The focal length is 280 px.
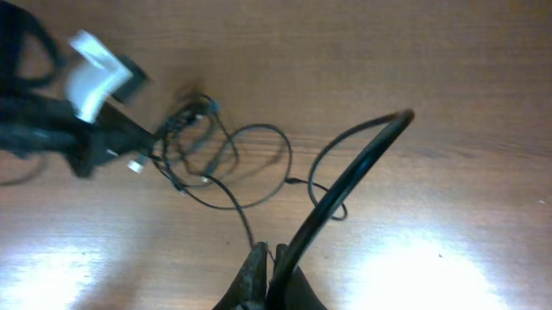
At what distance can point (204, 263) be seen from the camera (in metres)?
0.44

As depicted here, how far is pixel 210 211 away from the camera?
43.7 cm

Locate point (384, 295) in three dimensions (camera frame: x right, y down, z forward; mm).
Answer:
(167, 214, 419)

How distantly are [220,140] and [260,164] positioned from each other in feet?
0.24

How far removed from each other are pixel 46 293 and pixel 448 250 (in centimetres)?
64.5

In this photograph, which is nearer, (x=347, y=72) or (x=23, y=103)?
(x=23, y=103)

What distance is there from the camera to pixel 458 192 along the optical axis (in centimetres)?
40.7

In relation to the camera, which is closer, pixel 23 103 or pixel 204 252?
pixel 23 103

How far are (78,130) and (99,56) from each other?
0.08 meters

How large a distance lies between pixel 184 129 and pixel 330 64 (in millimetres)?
246

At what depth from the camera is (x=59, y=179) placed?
0.46 meters

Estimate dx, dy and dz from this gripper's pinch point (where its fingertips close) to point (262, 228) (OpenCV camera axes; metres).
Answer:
(-0.017, 0.080, 0.336)

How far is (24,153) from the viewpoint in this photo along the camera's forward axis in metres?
0.26

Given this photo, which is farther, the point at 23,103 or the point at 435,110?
the point at 435,110

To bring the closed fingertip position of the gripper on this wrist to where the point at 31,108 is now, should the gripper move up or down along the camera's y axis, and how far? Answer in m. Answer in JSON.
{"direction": "up", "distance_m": 0.076}

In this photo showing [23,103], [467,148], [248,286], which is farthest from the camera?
[467,148]

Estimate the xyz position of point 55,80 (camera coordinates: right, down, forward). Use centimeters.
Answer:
(-35.6, -12.0, 45.2)

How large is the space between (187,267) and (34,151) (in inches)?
10.70

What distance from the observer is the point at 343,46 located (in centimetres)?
41.6

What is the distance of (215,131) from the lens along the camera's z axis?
1.423 ft

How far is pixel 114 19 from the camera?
0.44 meters

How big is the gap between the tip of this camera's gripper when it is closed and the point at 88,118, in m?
0.27

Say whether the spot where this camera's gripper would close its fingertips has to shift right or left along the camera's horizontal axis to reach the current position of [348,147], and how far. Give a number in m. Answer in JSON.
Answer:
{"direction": "right", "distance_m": 0.111}

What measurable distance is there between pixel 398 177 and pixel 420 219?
70mm

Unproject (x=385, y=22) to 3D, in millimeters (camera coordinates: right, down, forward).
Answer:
(165, -194, 411)

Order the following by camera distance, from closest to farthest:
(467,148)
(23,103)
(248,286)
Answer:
(248,286), (23,103), (467,148)

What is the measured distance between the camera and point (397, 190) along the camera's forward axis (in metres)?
0.41
